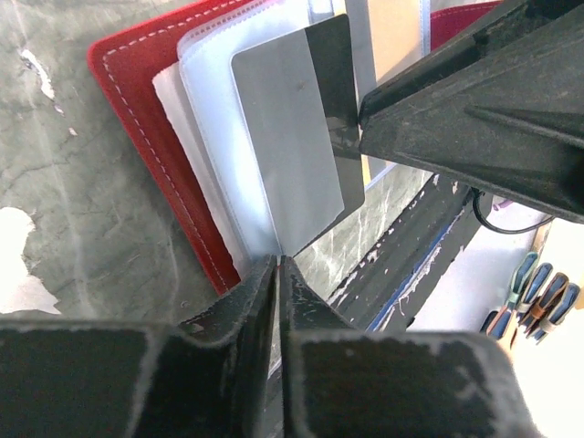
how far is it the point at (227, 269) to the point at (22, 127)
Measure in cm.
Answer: 7.6
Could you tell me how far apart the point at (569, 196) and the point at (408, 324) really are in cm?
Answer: 19.5
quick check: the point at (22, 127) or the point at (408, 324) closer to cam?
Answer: point at (22, 127)
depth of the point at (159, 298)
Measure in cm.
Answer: 12.4
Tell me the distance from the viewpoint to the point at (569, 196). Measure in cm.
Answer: 11.9
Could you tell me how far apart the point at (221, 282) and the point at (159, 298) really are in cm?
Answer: 2.3
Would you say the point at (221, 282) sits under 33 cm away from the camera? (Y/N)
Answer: Y
